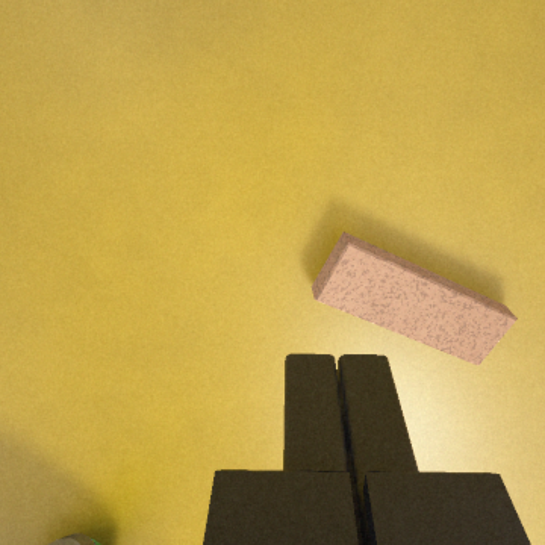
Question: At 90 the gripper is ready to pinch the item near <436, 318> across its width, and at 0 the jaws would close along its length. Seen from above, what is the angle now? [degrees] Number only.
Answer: 26

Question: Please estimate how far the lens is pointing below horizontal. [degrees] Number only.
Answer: 63

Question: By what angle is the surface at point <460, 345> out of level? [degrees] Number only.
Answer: 0

